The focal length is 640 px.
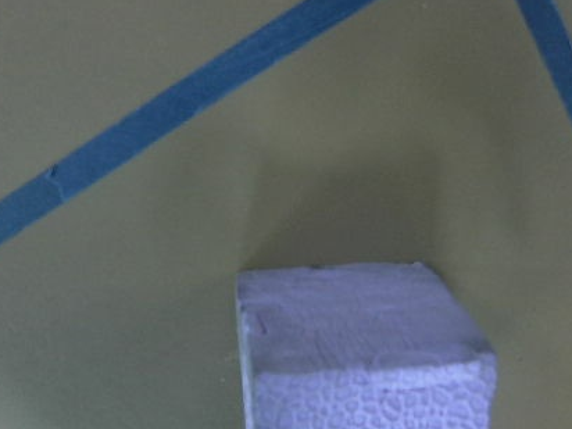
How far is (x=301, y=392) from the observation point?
0.442ft

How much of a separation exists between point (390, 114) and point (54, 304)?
11.4 centimetres

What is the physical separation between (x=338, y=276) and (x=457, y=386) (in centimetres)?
5.9

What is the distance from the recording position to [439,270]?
0.661 ft

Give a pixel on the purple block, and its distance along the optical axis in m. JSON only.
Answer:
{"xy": [368, 418], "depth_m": 0.137}

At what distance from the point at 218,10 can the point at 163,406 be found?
12.2 cm

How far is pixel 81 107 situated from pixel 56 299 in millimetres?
57

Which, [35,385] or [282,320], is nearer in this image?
[282,320]

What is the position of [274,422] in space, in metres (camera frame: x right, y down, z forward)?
(-0.002, 0.044, 0.136)

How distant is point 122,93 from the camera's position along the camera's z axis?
0.593ft

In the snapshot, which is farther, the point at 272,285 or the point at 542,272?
the point at 542,272

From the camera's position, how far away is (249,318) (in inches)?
6.41

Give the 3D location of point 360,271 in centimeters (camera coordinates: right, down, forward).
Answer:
(2.2, 1.7, 19.3)

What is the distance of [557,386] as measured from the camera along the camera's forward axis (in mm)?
217

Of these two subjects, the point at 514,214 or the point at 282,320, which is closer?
the point at 282,320

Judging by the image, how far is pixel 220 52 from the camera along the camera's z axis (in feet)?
0.589

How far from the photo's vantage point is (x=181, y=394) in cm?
20.6

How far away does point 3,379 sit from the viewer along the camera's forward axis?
0.201 meters
